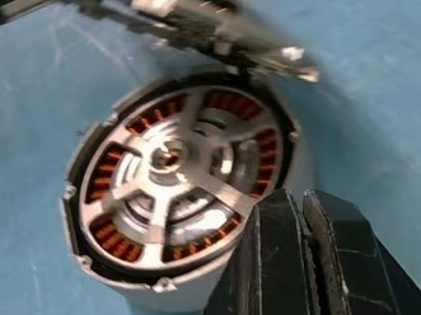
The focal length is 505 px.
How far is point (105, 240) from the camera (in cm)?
17.1
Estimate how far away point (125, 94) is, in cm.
25.2
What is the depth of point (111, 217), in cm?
17.5
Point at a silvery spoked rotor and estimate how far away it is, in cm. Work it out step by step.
Position in the image: (172, 185)
Endpoints: (104, 281), (238, 82)
Apparent span = √((238 − 104)² + (281 − 82)²) = 240 px
Actual span ≈ 8.4 cm
Depth = focal length × actual span ÷ apparent span = 505 × 8.4 ÷ 240 = 17.7 cm
